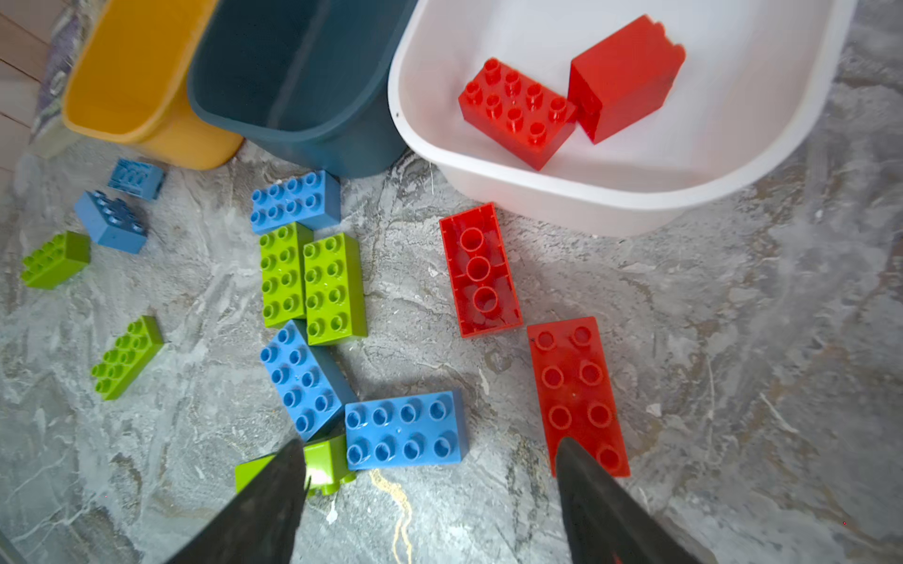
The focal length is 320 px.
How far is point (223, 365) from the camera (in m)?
0.24
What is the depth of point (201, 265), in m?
0.27
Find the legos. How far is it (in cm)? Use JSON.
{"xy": [334, 288], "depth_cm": 19.2}
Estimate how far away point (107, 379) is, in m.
0.26
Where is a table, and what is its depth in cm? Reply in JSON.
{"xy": [732, 342], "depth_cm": 14.4}
